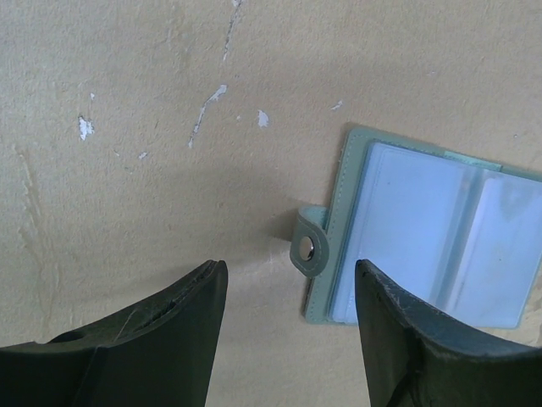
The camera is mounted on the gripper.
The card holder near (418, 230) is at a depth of 18.8 cm.
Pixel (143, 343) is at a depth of 7.5 cm.
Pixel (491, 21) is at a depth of 18.1 cm.
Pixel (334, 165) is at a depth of 17.8 cm.
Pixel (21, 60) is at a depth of 14.1 cm.
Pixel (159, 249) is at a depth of 16.7 cm.
